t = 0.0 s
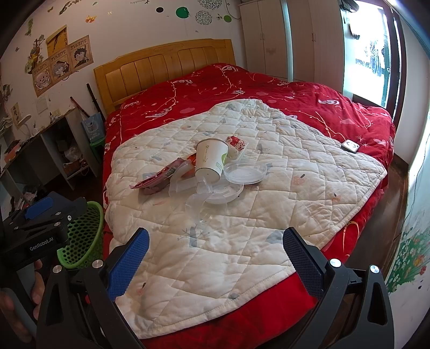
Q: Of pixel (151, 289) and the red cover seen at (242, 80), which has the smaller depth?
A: pixel (151, 289)
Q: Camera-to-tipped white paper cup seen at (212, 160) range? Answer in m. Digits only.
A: 0.328
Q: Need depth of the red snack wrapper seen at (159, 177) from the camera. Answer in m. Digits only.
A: 0.324
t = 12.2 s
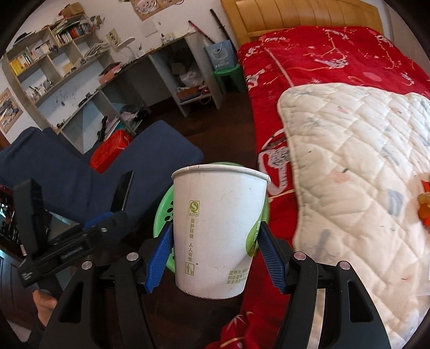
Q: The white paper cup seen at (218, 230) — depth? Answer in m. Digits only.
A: 0.090
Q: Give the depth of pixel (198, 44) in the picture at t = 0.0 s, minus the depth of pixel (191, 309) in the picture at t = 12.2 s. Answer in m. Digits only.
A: 0.905
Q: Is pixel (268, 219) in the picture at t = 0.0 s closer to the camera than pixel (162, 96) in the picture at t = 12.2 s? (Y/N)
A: Y
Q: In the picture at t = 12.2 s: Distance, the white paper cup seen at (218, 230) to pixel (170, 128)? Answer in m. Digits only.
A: 0.629
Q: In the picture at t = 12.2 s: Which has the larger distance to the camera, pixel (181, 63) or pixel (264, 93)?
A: pixel (181, 63)
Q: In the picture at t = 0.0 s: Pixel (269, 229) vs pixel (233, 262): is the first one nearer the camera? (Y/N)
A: N
